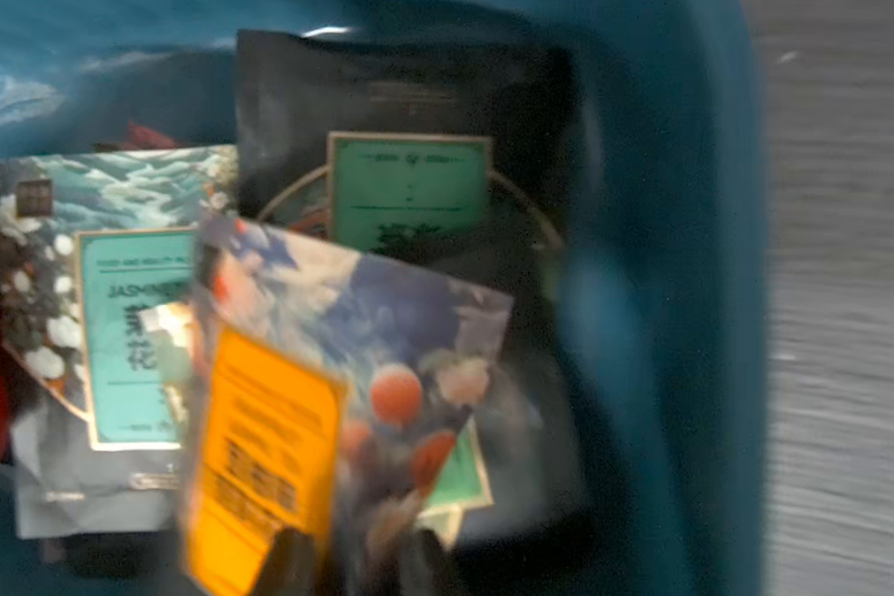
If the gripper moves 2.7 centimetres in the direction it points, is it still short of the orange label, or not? No
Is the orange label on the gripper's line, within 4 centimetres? Yes
